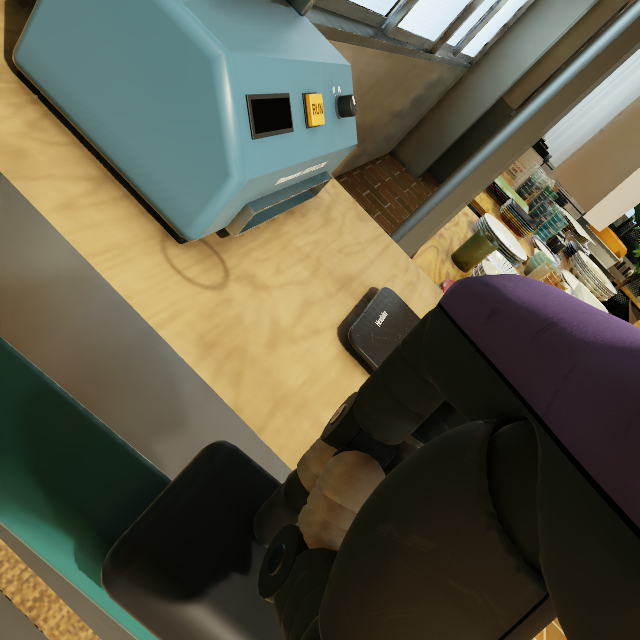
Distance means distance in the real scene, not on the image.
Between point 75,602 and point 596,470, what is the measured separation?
218mm

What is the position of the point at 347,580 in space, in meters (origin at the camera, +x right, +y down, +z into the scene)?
(0.004, 0.040, 0.089)

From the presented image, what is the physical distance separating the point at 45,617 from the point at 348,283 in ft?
1.692

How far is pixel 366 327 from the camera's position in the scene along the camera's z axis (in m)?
0.606

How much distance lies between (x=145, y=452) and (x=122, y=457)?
10.4 centimetres

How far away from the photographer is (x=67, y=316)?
304 mm

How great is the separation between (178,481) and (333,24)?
59.48 inches

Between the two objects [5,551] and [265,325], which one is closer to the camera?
[5,551]

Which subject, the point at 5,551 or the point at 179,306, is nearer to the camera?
the point at 5,551

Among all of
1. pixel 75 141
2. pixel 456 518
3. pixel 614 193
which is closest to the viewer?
pixel 456 518

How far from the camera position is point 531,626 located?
3.10 inches

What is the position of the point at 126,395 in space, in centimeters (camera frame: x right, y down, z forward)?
(-9.8, 3.8, 29.8)

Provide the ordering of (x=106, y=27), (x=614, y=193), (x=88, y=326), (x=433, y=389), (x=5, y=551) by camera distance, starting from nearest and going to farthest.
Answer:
1. (x=433, y=389)
2. (x=5, y=551)
3. (x=88, y=326)
4. (x=106, y=27)
5. (x=614, y=193)

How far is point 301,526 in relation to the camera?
5.19 inches

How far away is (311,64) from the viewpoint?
58.8 centimetres

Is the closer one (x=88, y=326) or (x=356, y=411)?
(x=356, y=411)

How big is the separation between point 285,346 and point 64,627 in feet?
1.065

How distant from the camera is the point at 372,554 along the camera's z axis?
8.5cm

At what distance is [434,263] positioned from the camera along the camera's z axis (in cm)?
148.6

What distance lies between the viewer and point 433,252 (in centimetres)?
153.8

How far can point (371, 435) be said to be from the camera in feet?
0.466

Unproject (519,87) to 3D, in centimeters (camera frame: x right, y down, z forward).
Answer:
(167.6, -195.3, 492.7)

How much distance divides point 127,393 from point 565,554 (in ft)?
0.872
